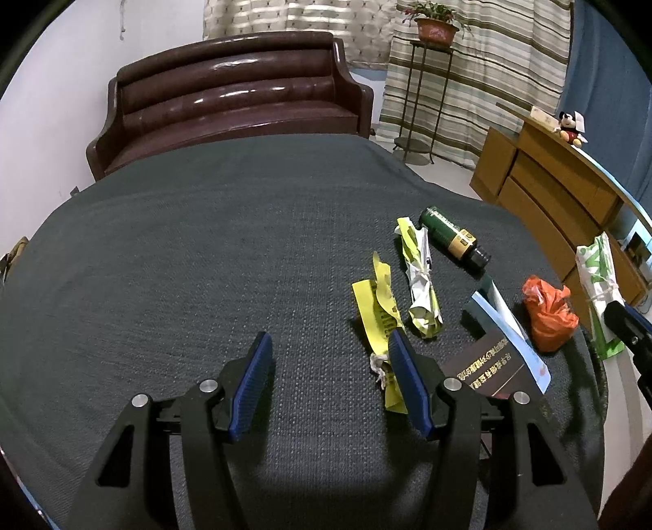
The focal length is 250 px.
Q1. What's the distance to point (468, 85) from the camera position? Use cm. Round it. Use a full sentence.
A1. The distance between the lens and point (468, 85) is 117 cm.

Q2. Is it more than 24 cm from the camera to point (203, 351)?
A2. no

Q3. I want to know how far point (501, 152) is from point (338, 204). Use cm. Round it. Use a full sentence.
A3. The segment joining point (501, 152) and point (338, 204) has a length of 141 cm.

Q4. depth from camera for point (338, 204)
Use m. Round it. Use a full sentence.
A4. Point (338, 204) is at a depth of 0.22 m.

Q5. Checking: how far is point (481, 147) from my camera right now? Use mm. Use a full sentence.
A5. The range from the camera to point (481, 147) is 1425 mm.

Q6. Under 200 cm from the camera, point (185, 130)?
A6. yes

